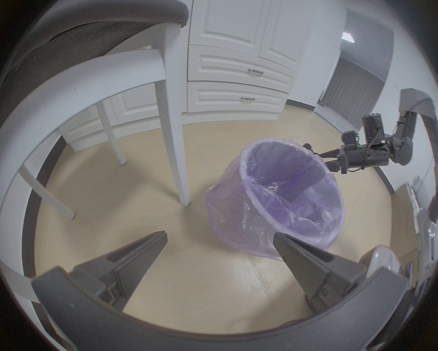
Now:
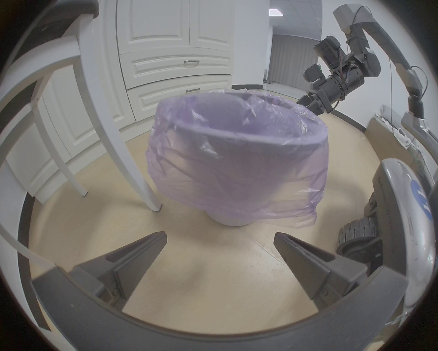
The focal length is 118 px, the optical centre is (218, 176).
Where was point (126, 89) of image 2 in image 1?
[188, 80]
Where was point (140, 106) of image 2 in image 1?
[195, 100]
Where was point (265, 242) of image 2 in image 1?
[257, 264]
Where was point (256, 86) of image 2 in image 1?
[308, 107]
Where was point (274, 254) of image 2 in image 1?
[258, 275]
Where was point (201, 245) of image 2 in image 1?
[210, 246]
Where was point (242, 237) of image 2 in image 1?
[242, 253]
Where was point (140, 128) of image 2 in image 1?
[189, 118]
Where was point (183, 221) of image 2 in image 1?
[203, 223]
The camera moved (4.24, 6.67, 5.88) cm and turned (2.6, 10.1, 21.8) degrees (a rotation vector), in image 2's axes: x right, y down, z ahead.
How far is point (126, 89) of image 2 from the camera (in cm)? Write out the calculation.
Match in image 1: (188, 80)
Lens distortion: too large to triangulate
Depth ≈ 40.0 cm
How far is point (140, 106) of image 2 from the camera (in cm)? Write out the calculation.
Match in image 1: (195, 100)
Lens distortion: too large to triangulate
Depth ≈ 50.6 cm
